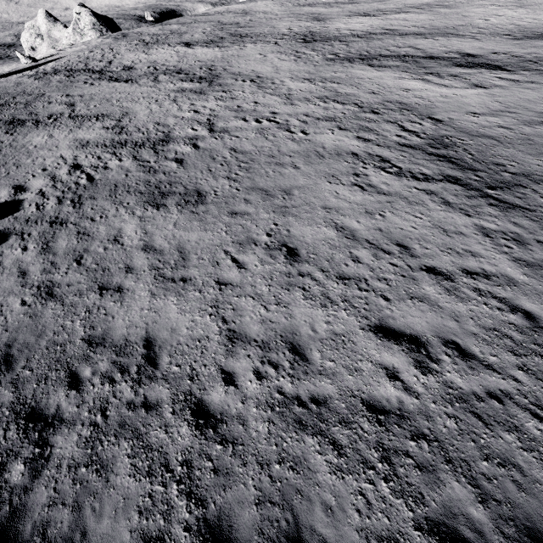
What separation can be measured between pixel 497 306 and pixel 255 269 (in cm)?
747

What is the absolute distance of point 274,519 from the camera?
16.4 ft

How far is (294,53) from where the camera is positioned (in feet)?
113

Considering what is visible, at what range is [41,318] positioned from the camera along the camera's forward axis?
8.70m

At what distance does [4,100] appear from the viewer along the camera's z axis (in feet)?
87.0

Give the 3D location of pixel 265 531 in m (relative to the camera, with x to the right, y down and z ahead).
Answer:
(-0.10, 4.68, 4.89)

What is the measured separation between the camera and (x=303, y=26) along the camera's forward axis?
164 feet

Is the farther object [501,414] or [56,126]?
[56,126]

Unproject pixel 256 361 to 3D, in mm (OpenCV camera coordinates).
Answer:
(-398, 2419, 7270)

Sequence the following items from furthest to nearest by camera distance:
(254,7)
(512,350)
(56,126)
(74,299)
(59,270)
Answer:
1. (254,7)
2. (56,126)
3. (59,270)
4. (74,299)
5. (512,350)

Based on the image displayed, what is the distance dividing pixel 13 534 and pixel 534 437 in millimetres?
10438

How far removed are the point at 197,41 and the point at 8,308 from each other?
55175mm

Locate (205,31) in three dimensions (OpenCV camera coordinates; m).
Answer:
(-12.97, -47.29, 53.56)

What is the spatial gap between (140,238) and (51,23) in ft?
271

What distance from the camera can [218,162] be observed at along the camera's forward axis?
1549cm

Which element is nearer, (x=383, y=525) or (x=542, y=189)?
(x=383, y=525)

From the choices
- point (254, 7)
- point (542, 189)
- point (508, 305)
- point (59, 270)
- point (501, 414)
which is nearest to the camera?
point (501, 414)

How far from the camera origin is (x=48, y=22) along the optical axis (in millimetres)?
58750

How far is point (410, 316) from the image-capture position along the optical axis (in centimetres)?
793

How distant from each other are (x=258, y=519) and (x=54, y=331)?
7735mm

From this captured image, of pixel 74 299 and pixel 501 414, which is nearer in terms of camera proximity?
pixel 501 414

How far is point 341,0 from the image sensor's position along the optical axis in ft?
234

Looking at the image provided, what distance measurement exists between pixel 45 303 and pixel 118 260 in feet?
8.64
